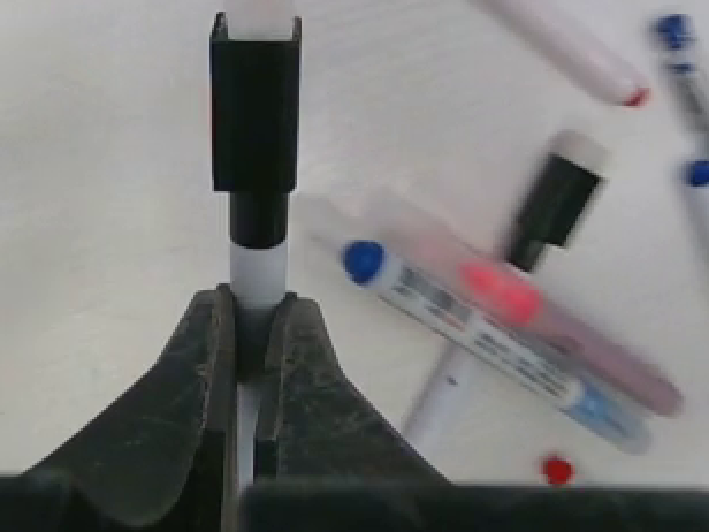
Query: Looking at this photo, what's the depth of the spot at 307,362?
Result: 10.9 cm from the camera.
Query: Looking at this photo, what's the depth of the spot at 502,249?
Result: 26.2 cm from the camera.
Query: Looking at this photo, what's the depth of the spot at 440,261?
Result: 24.0 cm from the camera.
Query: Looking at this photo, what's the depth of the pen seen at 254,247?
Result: 13.1 cm from the camera.
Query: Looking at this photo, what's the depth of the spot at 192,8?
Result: 21.2 cm from the camera.
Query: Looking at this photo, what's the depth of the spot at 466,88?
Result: 24.2 cm from the camera.
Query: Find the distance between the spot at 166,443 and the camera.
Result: 8.5 cm.
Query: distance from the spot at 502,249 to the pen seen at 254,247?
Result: approx 14.4 cm
